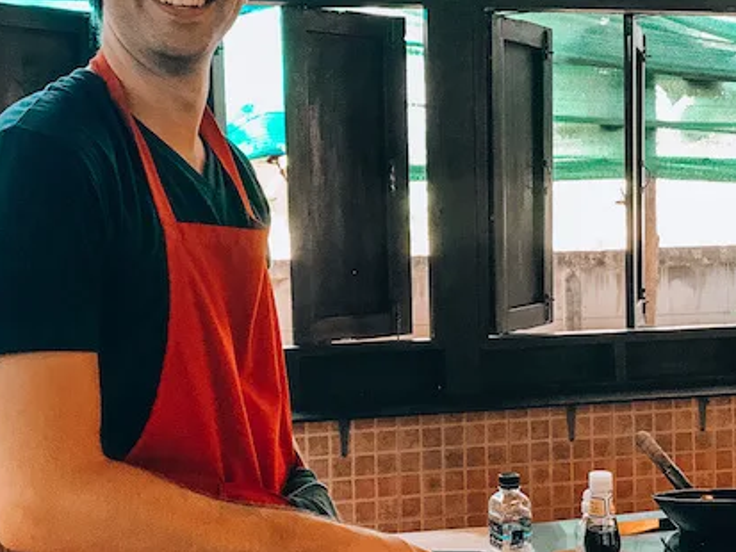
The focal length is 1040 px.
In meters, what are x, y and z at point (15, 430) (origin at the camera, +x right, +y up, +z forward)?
(-0.34, -0.15, 1.04)

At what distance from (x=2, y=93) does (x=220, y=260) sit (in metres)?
2.21

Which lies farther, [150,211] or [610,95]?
[610,95]

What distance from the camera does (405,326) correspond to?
11.7 feet

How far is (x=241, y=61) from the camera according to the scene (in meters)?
3.58

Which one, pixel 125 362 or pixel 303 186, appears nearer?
pixel 125 362

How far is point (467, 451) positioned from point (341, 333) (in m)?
0.60

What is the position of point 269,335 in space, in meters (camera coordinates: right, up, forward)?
(-0.13, -0.08, 1.43)

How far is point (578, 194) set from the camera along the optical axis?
4.41 m

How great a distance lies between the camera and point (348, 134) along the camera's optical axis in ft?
11.5

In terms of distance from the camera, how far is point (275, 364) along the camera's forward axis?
4.70ft

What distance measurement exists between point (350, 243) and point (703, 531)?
171 cm

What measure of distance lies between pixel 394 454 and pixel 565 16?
6.07ft

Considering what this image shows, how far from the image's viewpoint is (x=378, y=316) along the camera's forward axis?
11.6 ft

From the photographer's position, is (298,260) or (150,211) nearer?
(150,211)

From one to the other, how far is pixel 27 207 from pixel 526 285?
2.79 metres

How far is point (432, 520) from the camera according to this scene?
3541 mm

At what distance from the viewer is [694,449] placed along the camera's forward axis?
3.72 m

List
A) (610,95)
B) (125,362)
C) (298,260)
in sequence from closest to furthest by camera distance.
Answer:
(125,362) < (298,260) < (610,95)

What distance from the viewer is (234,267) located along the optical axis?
4.34 feet

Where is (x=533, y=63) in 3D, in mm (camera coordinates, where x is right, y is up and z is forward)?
(590, 758, 3655)

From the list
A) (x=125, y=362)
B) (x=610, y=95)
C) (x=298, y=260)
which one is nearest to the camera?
(x=125, y=362)

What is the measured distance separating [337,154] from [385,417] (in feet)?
2.93
